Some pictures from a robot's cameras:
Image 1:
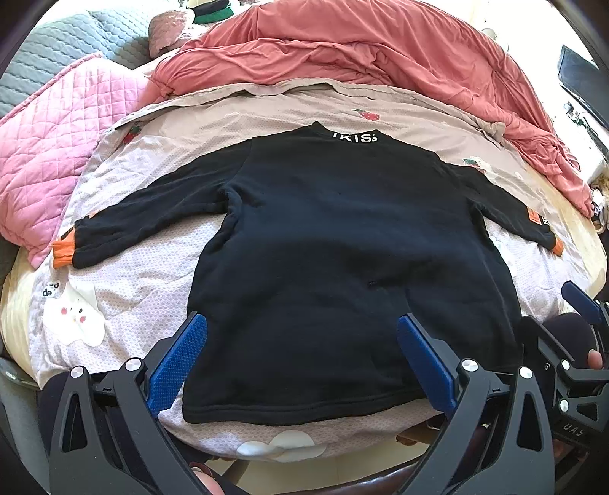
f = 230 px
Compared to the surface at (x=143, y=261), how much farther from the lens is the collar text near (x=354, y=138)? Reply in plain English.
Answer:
The collar text near (x=354, y=138) sits 16.0 centimeters further back.
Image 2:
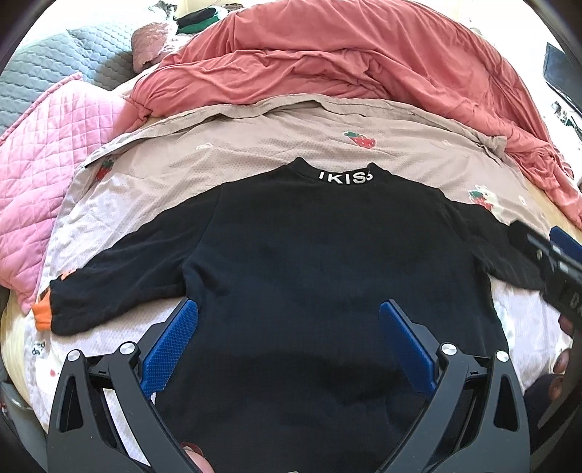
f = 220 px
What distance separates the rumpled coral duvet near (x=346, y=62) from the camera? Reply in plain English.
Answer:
The camera is 42.8 centimeters from the rumpled coral duvet near (x=346, y=62).
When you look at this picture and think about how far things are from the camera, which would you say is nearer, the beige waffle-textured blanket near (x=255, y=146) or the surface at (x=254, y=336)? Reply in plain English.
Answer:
The surface at (x=254, y=336).
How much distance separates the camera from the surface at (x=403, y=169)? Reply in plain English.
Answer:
Roughly 36.1 centimeters.
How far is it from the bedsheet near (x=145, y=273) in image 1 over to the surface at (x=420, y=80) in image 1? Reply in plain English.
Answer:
I get 82.2 centimeters.
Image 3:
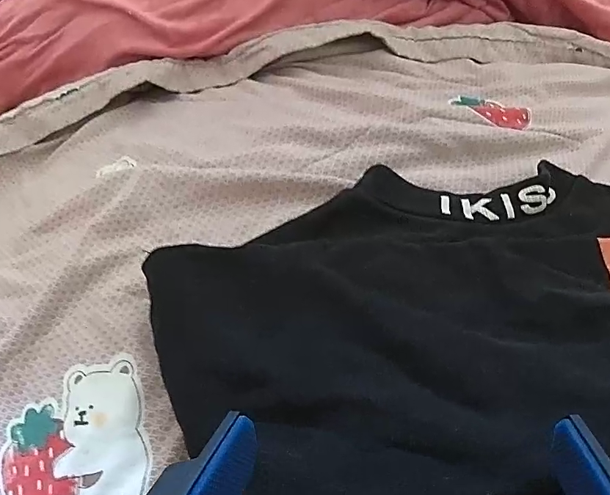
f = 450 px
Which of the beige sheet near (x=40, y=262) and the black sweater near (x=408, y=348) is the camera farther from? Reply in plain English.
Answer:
The beige sheet is the more distant one.
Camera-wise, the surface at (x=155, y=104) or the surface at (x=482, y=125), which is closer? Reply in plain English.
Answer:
It's the surface at (x=482, y=125).
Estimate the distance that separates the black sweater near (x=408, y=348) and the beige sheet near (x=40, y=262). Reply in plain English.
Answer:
Around 23.4 centimeters.
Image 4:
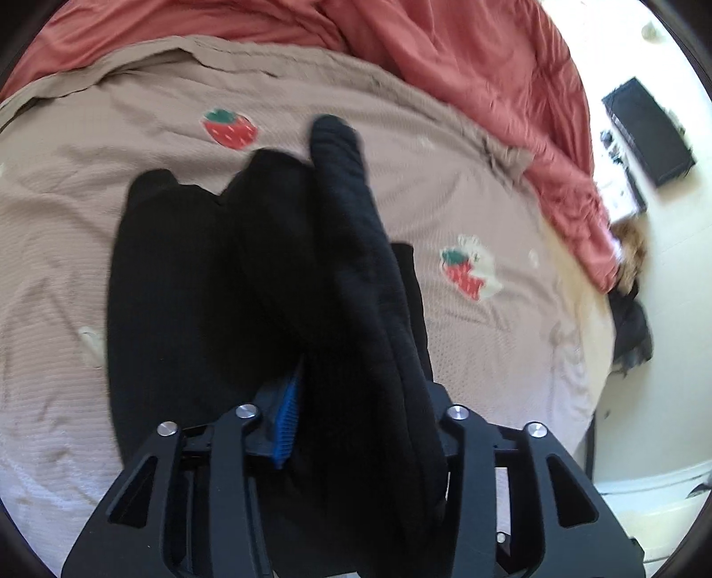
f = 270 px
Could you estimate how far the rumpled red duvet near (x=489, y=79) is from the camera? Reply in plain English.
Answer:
Somewhere near 39.8 centimeters.
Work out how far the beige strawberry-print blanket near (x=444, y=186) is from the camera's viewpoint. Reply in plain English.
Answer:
Maybe 32.9 centimeters.
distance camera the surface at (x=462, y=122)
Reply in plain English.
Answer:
37.5 centimeters or so.
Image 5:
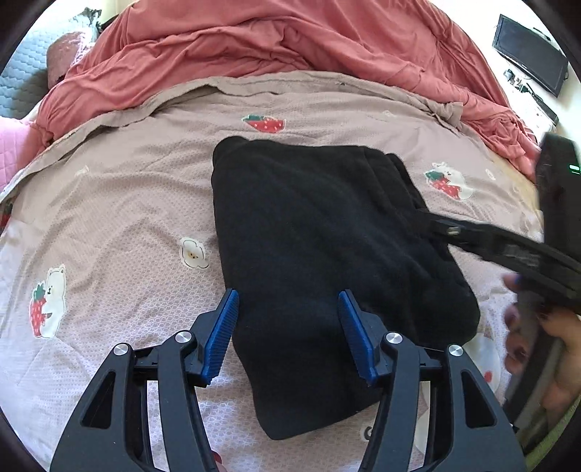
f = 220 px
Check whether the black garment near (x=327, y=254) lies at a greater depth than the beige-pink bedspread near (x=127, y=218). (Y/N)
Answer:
N
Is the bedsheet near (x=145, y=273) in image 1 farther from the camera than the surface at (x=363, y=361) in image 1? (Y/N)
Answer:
Y
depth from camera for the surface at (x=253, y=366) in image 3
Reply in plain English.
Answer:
About 16.7 centimeters.
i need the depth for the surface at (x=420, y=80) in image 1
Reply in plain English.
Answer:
Roughly 50.8 centimeters from the viewpoint.
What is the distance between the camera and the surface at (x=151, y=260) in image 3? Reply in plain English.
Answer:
I'd say 21.3 centimeters.
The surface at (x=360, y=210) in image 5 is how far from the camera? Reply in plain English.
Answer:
It's about 16.3 centimeters away.
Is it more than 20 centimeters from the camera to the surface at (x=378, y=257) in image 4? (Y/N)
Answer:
N
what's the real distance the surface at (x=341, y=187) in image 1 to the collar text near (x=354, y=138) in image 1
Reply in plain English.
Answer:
Best guess: 15.4 centimeters.
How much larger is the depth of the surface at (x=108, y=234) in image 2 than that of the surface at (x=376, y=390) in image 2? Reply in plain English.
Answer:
11.9 centimeters, approximately.
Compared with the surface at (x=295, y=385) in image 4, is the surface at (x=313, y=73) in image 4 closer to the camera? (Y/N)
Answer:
N
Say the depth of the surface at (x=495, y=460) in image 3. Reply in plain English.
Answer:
About 13.1 centimeters.
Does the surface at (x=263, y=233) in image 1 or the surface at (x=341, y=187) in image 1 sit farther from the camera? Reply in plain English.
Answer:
The surface at (x=341, y=187) in image 1 is further away.
